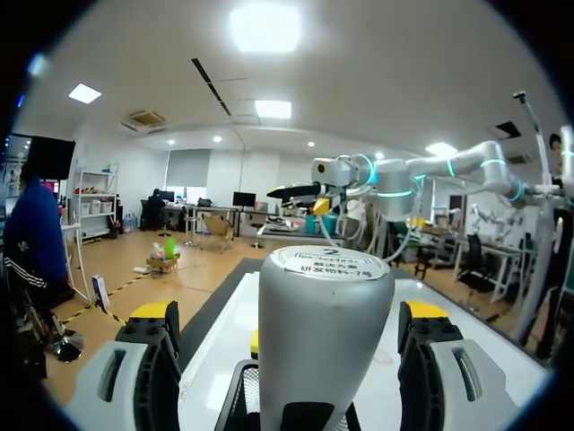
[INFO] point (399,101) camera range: 2.008 m
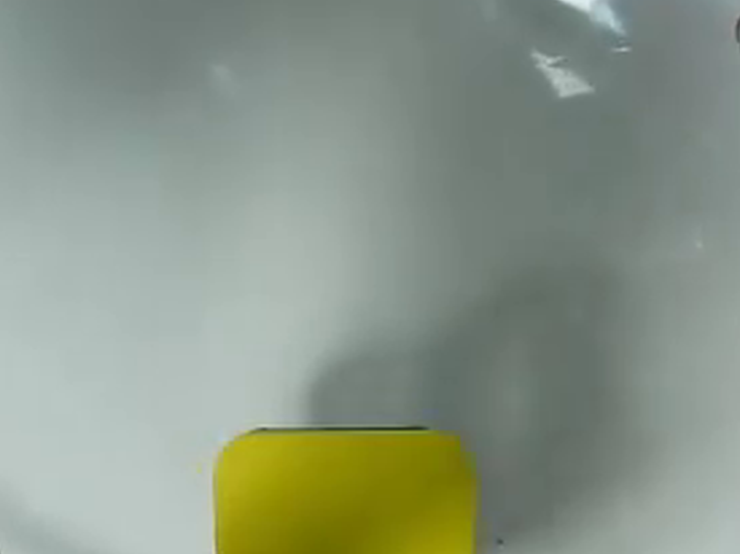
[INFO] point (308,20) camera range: 0.198 m
